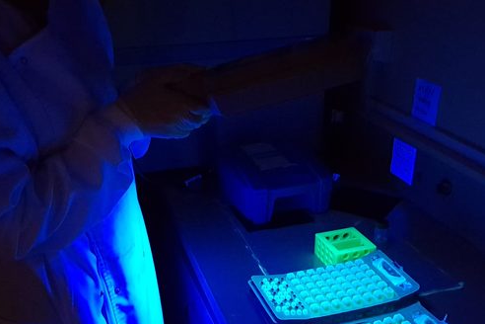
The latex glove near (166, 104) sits 1.37 m from the camera.
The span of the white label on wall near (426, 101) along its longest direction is 0.11 m.
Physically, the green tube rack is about 0.14 m in length.
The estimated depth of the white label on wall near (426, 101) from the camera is 1.70 m.
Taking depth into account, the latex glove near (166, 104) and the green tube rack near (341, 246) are 0.53 m apart.
